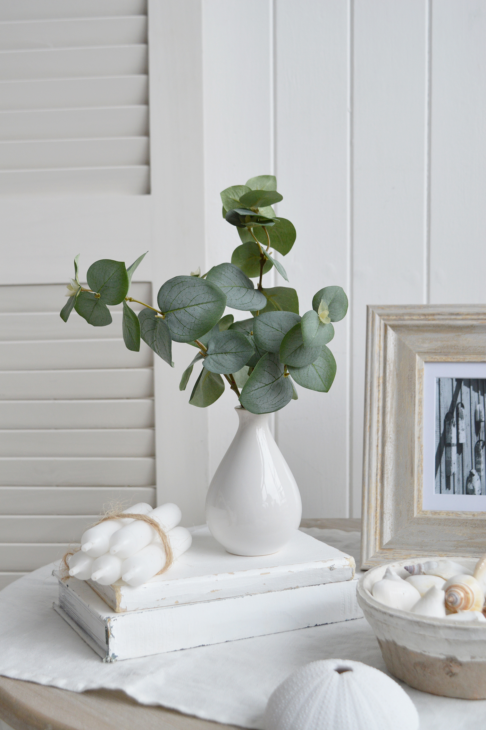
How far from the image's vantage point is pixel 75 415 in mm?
1004

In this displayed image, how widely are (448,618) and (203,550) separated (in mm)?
296

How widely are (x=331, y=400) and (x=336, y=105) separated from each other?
0.53 m

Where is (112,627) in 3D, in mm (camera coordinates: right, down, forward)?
(-122, 247, 533)

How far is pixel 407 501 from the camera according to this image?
74 centimetres

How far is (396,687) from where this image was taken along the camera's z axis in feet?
1.42

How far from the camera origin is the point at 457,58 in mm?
989

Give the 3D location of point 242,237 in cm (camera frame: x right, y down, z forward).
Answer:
(0, -16, 71)

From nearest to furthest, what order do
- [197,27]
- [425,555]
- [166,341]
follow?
[166,341], [425,555], [197,27]

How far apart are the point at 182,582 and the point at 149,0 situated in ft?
2.98

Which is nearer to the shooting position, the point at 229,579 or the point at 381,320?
the point at 229,579

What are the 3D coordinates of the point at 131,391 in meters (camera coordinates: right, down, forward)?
(-0.20, 0.05, 1.00)

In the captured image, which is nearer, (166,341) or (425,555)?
(166,341)

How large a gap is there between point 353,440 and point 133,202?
570 millimetres

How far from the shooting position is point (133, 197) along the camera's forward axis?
96 centimetres

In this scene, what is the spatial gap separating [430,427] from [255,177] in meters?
0.40

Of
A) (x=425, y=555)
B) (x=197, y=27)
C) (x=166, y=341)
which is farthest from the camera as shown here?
(x=197, y=27)

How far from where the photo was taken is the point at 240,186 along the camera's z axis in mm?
664

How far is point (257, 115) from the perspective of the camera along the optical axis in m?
1.02

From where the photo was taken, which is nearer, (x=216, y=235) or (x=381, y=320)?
(x=381, y=320)

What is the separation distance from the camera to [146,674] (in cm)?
52

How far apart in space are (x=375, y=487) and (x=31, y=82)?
87 centimetres

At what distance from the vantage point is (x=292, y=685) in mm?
425
